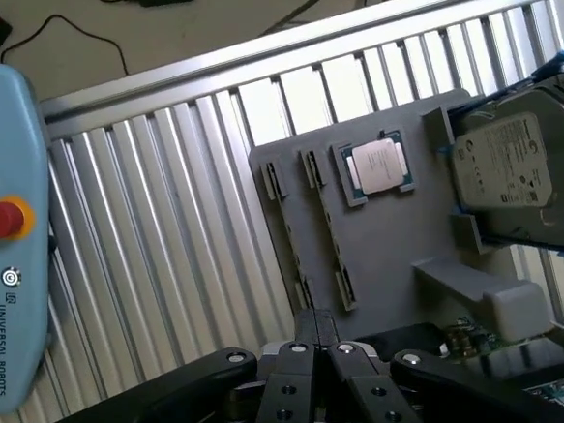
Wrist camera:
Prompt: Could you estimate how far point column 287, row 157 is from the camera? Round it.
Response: About 14 in.

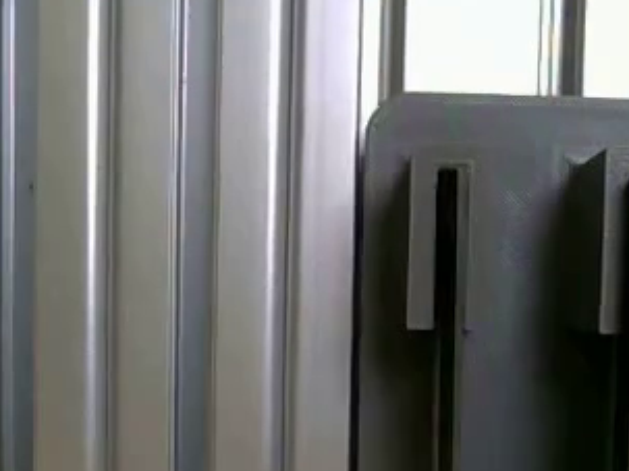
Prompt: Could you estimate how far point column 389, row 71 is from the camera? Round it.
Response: About 8 in.

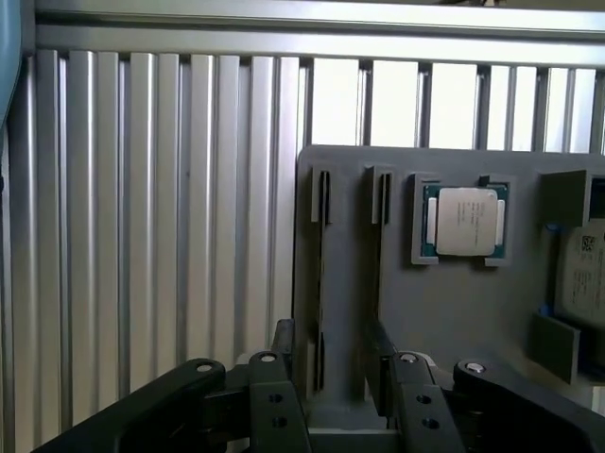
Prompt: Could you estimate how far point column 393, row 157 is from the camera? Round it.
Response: About 10 in.

